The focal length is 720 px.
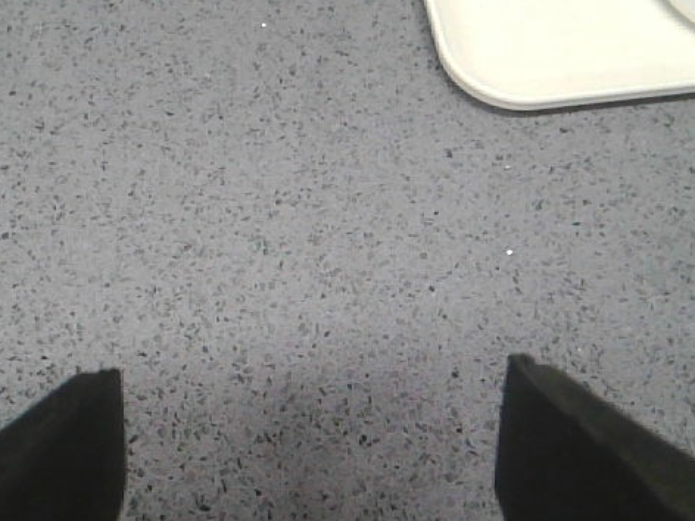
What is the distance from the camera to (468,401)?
0.25 meters

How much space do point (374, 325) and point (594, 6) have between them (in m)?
0.18

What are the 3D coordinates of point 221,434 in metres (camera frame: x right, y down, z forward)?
(-0.042, 0.058, 0.241)

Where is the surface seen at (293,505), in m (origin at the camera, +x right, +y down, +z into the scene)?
(-0.017, 0.079, 0.234)

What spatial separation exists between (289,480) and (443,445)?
5.3 centimetres

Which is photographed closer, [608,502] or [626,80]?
[608,502]

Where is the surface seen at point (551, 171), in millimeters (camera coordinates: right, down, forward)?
(81, -36, 293)

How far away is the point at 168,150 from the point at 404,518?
0.16 m

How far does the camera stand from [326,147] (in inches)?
11.37

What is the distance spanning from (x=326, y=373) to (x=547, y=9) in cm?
19.3

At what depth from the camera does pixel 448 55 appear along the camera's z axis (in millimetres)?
298

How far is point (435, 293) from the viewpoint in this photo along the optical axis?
268 mm

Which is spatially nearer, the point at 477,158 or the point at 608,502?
the point at 608,502

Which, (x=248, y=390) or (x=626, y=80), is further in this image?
(x=626, y=80)

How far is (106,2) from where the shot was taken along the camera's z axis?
0.31m

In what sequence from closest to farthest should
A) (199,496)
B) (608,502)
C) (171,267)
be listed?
1. (608,502)
2. (199,496)
3. (171,267)

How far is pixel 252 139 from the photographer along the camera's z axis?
0.29 metres

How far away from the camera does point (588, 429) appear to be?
3.56 inches

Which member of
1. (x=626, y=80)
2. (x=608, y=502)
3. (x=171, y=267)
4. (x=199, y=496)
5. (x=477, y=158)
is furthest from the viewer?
(x=626, y=80)

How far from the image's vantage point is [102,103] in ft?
0.94

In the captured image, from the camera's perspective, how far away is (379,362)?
0.26 m

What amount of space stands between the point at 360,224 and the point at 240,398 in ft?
0.26

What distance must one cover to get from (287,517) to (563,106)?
19.7 centimetres
